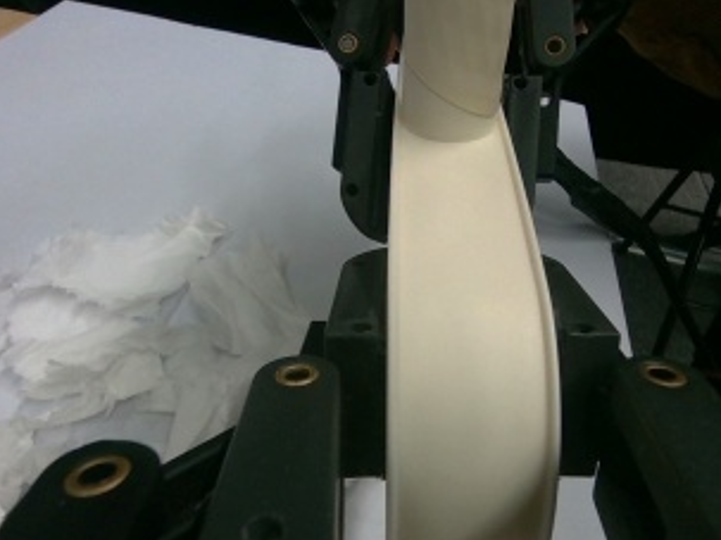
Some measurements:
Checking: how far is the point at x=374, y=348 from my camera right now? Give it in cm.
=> 7.7 cm
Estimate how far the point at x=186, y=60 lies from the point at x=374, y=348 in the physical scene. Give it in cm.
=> 45.1 cm
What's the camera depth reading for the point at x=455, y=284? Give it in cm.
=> 7.3 cm
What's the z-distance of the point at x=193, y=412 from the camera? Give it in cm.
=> 22.8 cm
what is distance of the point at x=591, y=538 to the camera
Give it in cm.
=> 20.8 cm
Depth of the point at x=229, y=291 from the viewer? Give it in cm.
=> 27.1 cm
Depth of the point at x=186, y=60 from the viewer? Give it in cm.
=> 45.6 cm
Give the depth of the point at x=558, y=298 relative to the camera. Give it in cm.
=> 8.4 cm
